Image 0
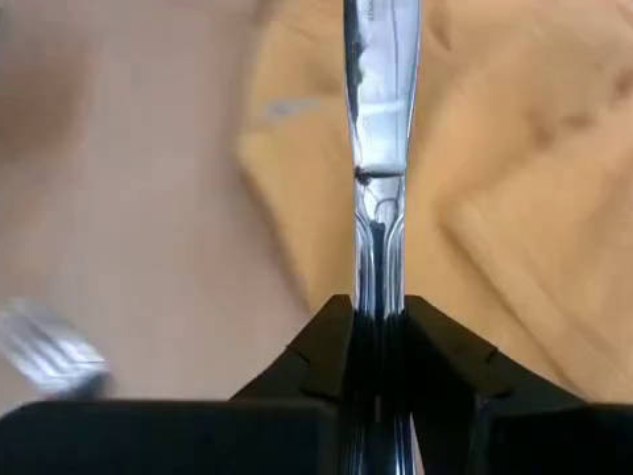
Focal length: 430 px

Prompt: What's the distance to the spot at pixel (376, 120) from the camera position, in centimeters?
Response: 9.3 cm

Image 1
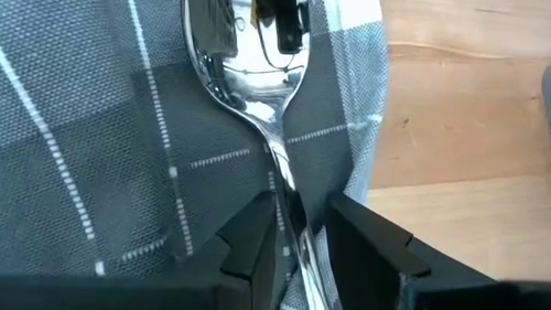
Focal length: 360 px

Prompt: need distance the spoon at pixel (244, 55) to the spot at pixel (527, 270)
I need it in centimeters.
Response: 14.1 cm

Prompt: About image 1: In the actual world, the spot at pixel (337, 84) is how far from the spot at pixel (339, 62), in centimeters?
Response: 0.7 cm

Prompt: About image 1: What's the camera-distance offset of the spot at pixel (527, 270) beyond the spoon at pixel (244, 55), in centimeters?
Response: 4.6 cm

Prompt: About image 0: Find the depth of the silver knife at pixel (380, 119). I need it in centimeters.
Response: 9.3 cm

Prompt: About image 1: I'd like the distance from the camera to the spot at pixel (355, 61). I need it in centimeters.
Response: 11.9 cm

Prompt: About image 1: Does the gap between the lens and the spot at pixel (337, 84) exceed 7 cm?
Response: Yes

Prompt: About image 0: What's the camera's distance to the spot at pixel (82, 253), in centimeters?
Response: 19.9 cm

